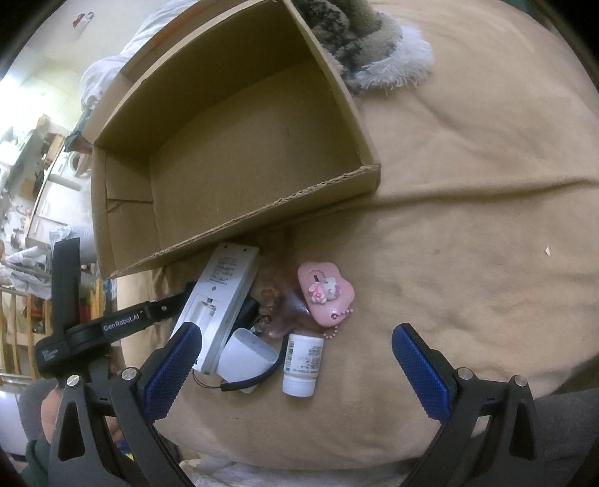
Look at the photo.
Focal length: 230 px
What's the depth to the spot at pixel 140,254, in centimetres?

approximately 24.7 cm

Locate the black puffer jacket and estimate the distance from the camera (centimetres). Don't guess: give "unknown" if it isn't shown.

unknown

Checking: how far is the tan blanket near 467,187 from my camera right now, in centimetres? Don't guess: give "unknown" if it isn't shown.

approximately 14.4 cm

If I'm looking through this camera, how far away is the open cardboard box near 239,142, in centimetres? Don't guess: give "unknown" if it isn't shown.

approximately 22.5 cm

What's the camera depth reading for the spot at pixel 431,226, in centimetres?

approximately 15.6 cm

